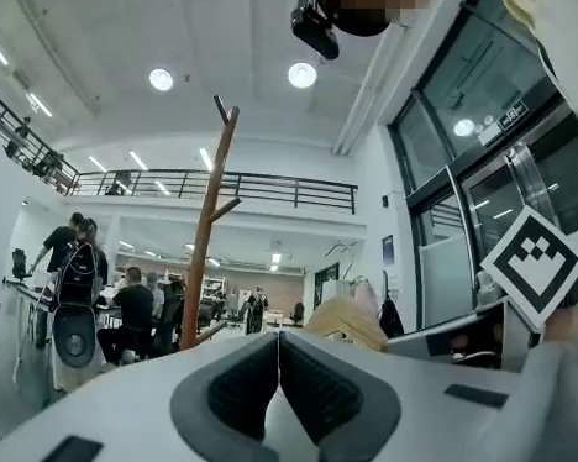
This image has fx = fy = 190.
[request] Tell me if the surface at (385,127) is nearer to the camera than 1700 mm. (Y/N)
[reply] N.
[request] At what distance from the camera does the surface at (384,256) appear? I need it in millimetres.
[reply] Looks like 3224 mm.
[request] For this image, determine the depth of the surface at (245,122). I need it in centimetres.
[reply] Its depth is about 463.9 cm.
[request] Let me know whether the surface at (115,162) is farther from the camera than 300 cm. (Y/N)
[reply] Y.
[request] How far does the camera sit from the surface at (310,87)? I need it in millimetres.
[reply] The surface at (310,87) sits about 3888 mm away.
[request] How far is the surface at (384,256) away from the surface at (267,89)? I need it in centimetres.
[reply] That's roughly 458.1 cm.
